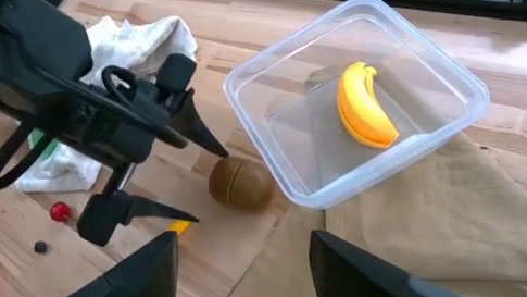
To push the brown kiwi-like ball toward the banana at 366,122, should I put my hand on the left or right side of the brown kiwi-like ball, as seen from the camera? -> left
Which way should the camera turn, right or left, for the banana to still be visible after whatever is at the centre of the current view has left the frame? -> right
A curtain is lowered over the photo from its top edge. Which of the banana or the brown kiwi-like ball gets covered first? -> the banana
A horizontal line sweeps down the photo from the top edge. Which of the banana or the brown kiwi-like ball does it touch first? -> the banana
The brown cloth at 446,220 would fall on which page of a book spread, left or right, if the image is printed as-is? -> right
